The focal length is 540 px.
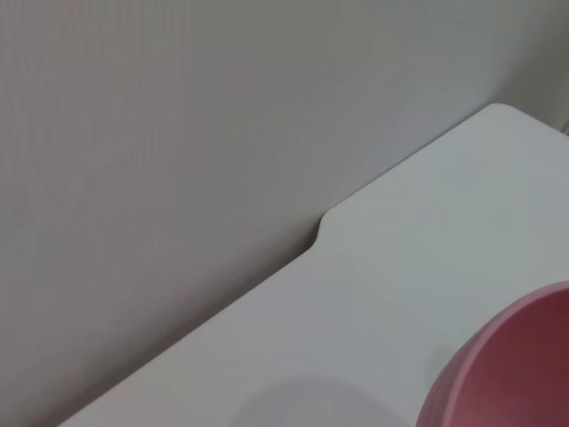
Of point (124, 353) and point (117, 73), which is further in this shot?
point (124, 353)

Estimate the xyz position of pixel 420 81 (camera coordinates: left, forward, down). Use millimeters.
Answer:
(-145, 559, -138)

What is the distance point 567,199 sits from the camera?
63.3 centimetres

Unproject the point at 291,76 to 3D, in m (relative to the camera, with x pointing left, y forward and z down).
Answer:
(-0.009, 0.388, -0.099)

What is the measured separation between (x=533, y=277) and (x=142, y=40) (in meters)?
0.44

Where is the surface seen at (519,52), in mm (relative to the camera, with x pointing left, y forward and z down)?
(-330, 749, -223)

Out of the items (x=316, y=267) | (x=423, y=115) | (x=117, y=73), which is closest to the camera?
(x=117, y=73)

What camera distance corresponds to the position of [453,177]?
25.19 inches

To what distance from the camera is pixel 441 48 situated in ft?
1.80

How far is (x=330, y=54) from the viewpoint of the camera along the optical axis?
0.41 metres

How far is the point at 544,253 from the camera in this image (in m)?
0.56

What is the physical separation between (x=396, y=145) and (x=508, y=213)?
14.4 cm

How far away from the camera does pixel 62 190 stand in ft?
0.96

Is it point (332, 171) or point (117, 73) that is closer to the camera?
point (117, 73)

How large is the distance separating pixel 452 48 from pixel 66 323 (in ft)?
1.50

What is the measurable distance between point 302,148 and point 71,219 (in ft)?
0.69

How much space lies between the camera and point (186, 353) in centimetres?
43.2

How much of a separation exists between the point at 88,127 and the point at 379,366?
0.29 metres

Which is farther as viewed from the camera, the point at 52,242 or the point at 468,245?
the point at 468,245

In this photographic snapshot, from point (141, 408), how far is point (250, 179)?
18.8cm

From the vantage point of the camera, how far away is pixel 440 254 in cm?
54.4

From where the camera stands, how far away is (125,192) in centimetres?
33.0

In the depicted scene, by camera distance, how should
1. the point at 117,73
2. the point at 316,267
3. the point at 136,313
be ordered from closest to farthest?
the point at 117,73, the point at 136,313, the point at 316,267
